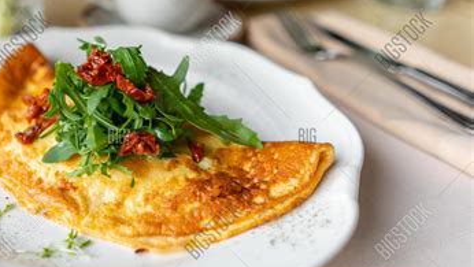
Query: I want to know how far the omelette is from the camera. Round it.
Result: 61 cm.
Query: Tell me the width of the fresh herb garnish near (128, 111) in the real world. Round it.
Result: 8 cm.
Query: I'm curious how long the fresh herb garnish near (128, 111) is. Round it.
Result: 13 cm.
